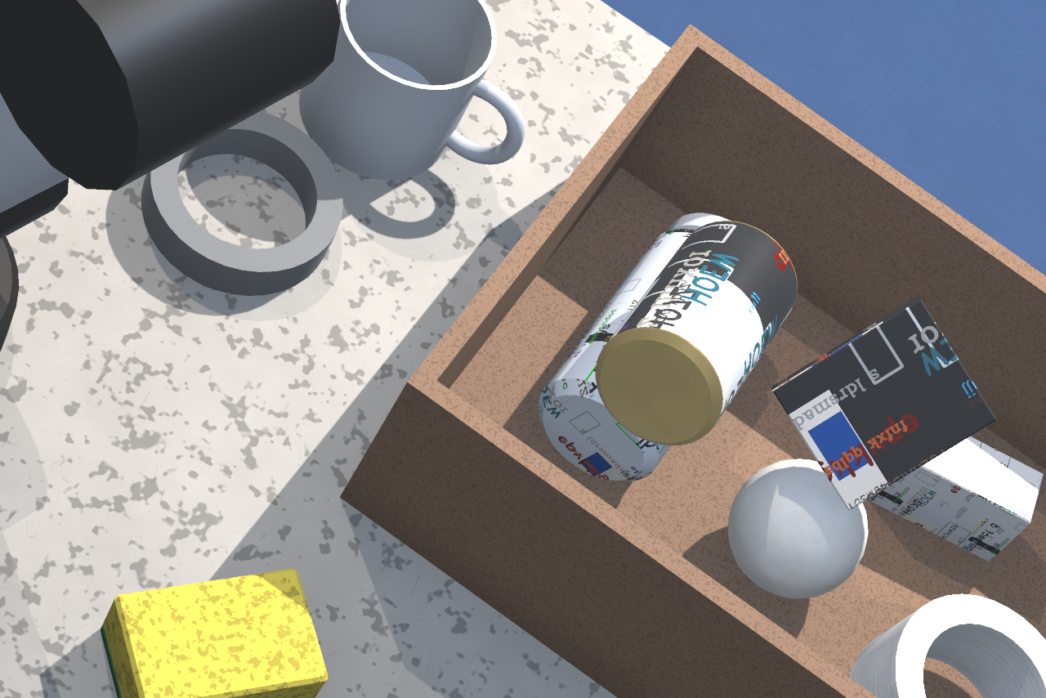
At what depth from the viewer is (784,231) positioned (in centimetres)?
145.6

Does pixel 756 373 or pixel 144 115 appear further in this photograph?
pixel 756 373

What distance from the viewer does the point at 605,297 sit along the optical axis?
143.7 centimetres

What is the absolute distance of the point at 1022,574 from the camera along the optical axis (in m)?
1.434

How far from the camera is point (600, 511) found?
1.221m

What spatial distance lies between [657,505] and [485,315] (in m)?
0.180

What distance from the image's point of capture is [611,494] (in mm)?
1371

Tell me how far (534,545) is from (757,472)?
0.153 m

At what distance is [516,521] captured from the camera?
1.254 meters

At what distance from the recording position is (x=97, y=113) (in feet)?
3.120

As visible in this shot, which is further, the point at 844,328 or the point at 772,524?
the point at 844,328

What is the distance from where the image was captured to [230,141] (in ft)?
4.577

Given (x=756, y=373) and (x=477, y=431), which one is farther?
(x=756, y=373)

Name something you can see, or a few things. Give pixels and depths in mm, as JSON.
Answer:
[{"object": "can", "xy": [696, 333], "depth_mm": 1240}]

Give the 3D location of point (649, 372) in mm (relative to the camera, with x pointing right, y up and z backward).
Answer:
(61, -11, -1246)

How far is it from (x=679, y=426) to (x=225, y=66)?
379 millimetres

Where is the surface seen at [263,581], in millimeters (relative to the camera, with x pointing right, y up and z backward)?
(-124, -111, -1238)

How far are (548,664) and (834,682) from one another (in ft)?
0.536
